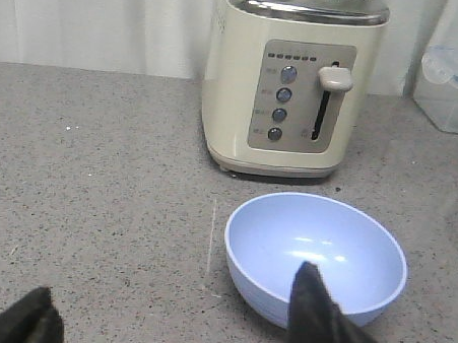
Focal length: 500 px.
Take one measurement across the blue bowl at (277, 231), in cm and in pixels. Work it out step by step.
Real size ≈ 13.1 cm
Edges: (227, 261), (404, 257)
Apparent size = √((404 − 227)² + (261 − 257)²) = 177 px
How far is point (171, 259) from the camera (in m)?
0.426
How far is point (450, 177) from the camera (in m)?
0.574
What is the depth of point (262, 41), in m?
0.436
